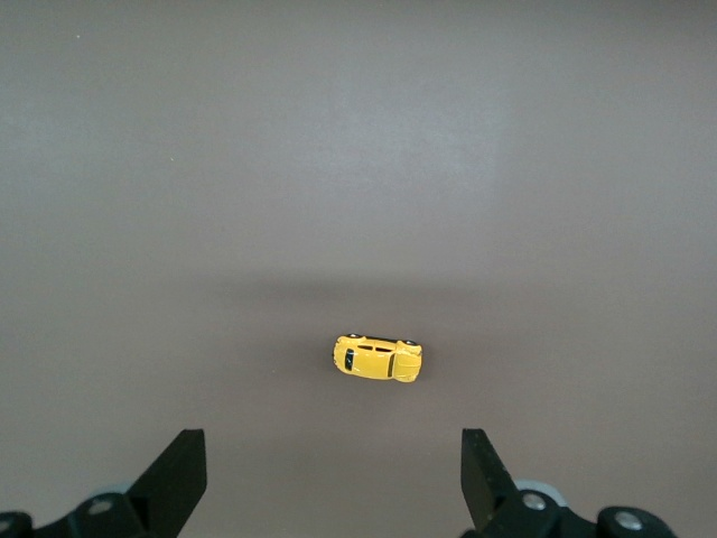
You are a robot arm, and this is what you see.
1. How much more must the gripper move forward for its fingers to be level with the yellow beetle car near column 372, row 358?
(A) 12.0cm (B) 33.5cm (C) 23.8cm (D) 16.9cm
(B)
2. side-to-side offset of the yellow beetle car near column 372, row 358 from fingertips
(A) right by 2.2cm (B) left by 2.2cm
(A)
